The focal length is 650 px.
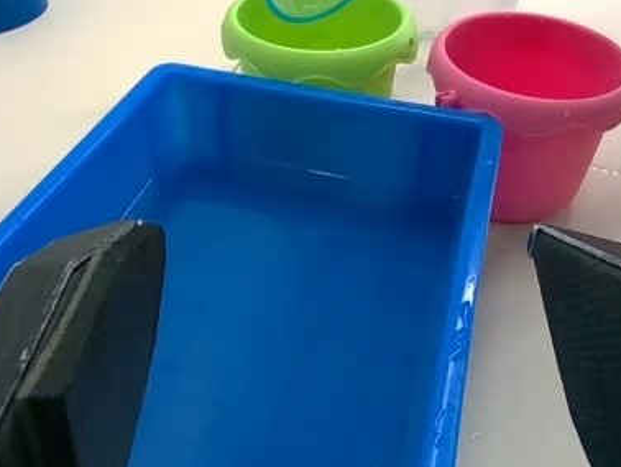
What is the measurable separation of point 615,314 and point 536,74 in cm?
33.4

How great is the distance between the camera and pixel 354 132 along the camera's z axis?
322 mm

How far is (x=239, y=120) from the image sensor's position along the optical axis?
13.37 inches

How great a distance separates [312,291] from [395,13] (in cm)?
17.4

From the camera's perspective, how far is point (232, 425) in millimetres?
246

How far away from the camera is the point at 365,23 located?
387mm

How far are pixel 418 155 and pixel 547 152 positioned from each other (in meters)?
0.064

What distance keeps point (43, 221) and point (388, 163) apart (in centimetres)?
16.3

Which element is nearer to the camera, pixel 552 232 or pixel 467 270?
pixel 552 232

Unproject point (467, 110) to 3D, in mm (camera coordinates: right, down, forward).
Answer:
(75, -59, 305)

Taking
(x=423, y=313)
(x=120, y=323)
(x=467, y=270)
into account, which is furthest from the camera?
(x=423, y=313)

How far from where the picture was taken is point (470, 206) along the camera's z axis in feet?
0.830

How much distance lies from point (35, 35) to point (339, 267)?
1.225 ft

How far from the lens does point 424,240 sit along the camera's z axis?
0.329 meters

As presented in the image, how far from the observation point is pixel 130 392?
0.077m

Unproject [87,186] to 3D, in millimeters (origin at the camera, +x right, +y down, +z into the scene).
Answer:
(-98, -21, 284)

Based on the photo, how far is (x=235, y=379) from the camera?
26.3cm

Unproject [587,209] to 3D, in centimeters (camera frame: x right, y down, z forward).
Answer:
(15.9, -1.4, 36.6)

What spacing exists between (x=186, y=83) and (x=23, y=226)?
0.397 ft

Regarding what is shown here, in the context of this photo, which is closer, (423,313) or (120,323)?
(120,323)

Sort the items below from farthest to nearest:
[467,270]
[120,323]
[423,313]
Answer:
[423,313] → [467,270] → [120,323]

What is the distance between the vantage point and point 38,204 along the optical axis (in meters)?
0.255
